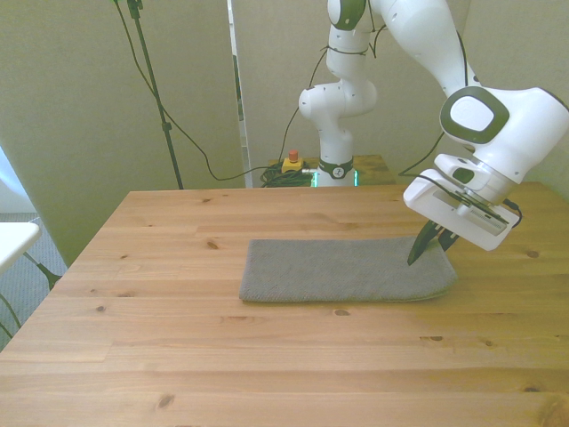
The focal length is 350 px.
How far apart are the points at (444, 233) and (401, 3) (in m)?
0.435
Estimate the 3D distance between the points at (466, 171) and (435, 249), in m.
0.161
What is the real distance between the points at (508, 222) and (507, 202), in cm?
3.6
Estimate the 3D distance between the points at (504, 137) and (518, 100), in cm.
6.0
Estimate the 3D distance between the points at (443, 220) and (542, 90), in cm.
24.0
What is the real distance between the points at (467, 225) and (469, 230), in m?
0.012
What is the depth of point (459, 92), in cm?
58.4
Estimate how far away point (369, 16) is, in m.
0.772
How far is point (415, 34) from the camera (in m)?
0.653
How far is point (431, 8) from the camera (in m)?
0.627
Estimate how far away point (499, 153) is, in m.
0.548
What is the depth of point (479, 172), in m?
0.555
